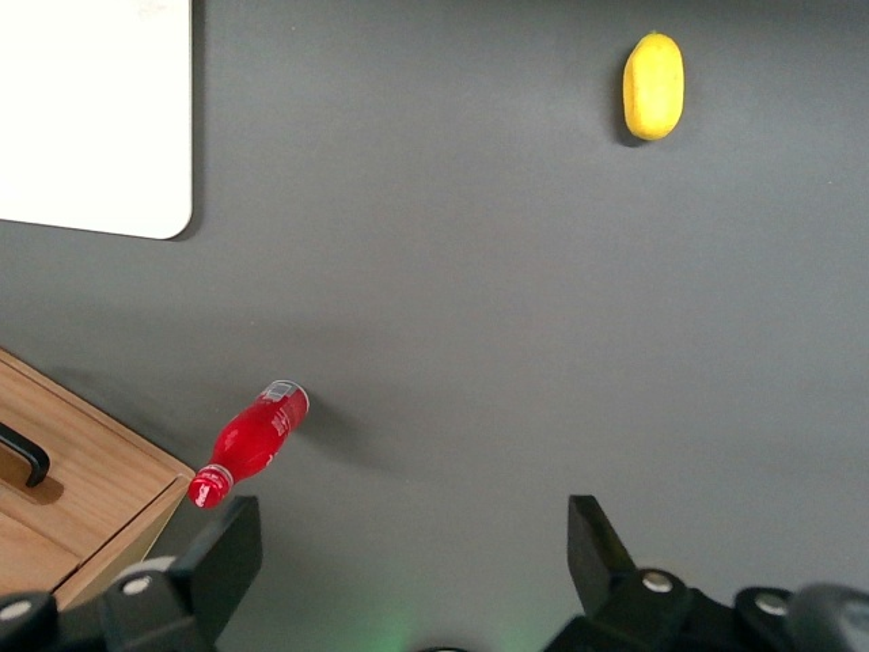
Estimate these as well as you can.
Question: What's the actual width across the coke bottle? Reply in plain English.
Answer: The physical width of the coke bottle comes out to 5.1 cm.

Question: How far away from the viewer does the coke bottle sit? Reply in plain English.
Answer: The estimated depth of the coke bottle from the camera is 45.8 cm.

